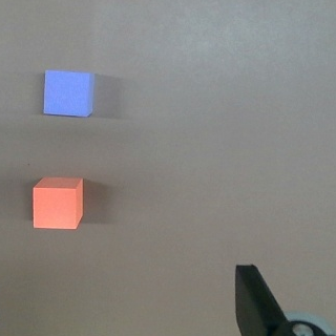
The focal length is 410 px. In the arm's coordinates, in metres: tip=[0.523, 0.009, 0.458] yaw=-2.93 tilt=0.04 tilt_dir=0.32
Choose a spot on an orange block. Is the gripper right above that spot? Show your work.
Orange block: pixel (58, 204)
Going straight down, the gripper lands at: (145, 128)
Error right in the image ~ -0.124 m
Error up in the image ~ -0.100 m
Image right, in the arm's axes = (cos(yaw), sin(yaw)) = (cos(-2.93), sin(-2.93)) = (-0.978, -0.210)
Image up, in the arm's axes = (-sin(yaw), cos(yaw)) = (0.210, -0.978)
Move = error right * image right + error up * image up = -0.124 * (-0.978, -0.210) + (-0.100) * (0.210, -0.978) = (0.100, 0.124) m
Goal = tip + move = (0.523, 0.009) + (0.100, 0.124) = (0.623, 0.133) m
Distance to move = sqrt(0.100**2 + 0.124**2) = 0.159 m
Lined up (within 0.02 m)? 0.159 >= 0.02, so no
